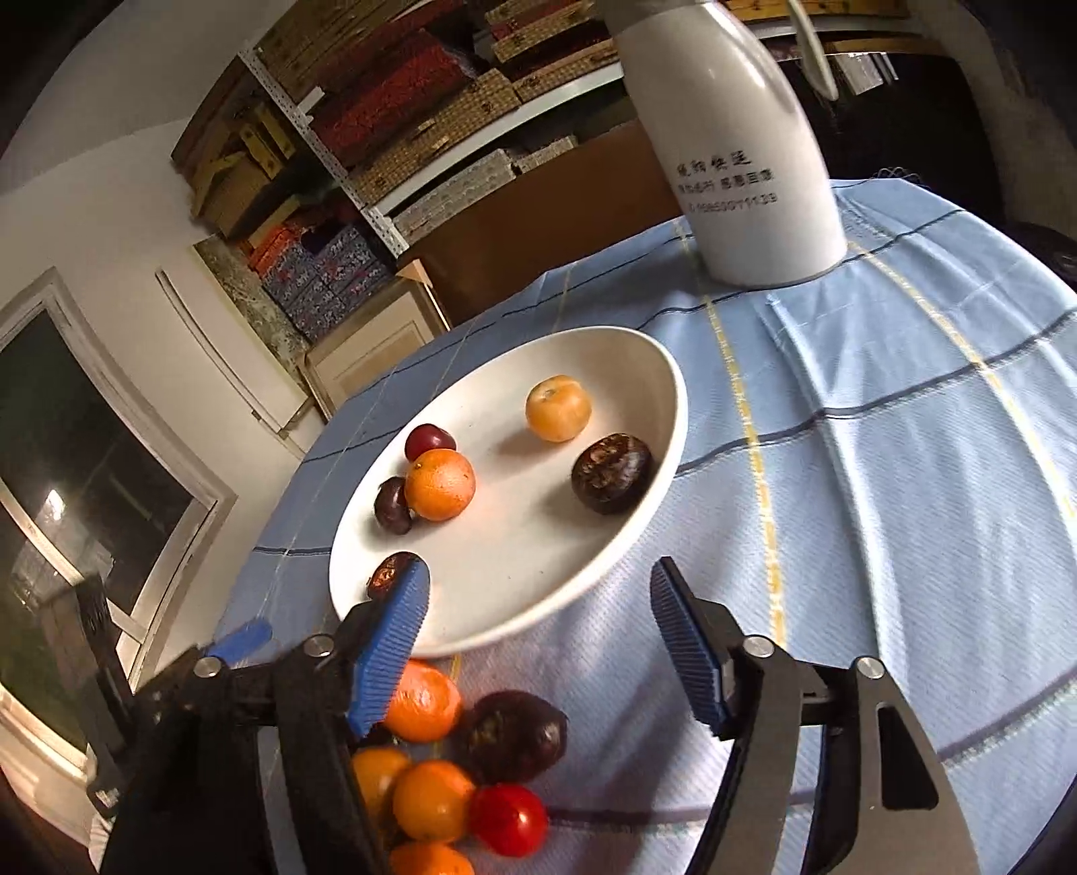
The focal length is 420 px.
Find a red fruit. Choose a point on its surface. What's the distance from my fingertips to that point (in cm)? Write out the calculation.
Where the fingertips would meet: at (544, 571), depth ≈ 12.9 cm
Red fruit: at (417, 439), depth ≈ 29.7 cm
Forward = object depth − fingertip depth = 29.7 − 12.9 = 16.8 cm
Right of the fingertips ≈ -9.3 cm
Down from the fingertips ≈ -5.0 cm
Straight-line distance = √(forward² + right² + down²) = √(16.8² + (-9.3)² + (-5.0)²) = 19.8 cm
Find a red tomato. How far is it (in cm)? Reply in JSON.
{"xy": [513, 806], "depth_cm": 10.6}
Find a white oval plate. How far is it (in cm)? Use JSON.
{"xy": [525, 548], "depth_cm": 21.5}
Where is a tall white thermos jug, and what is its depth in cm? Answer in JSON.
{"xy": [742, 208], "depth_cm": 23.5}
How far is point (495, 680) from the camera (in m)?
0.17
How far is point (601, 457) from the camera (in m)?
0.20
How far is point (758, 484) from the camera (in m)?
0.17
